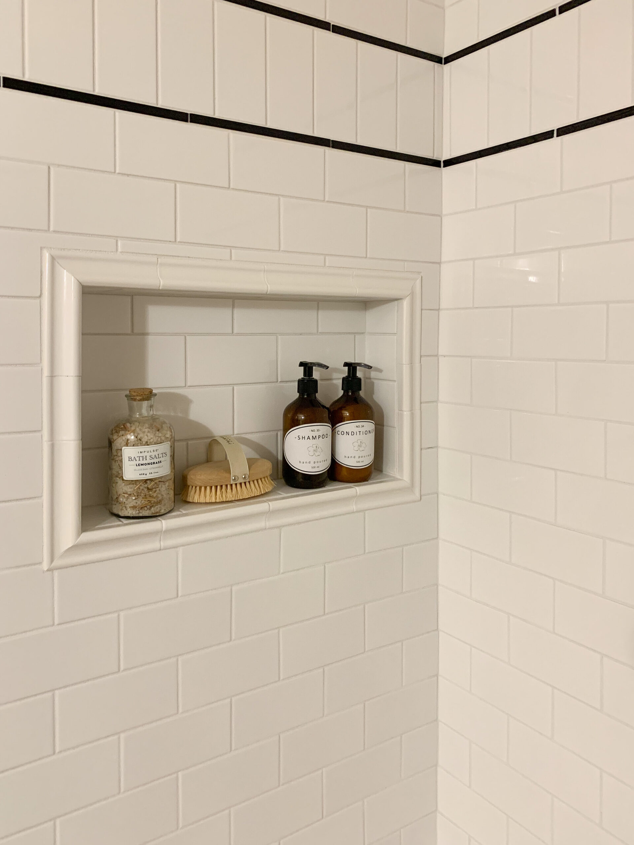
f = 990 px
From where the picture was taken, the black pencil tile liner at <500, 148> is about 145 centimeters away.
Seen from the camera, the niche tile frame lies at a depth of 132 centimeters.
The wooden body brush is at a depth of 136 centimeters.
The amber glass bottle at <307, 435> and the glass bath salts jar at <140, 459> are 27 centimeters apart.
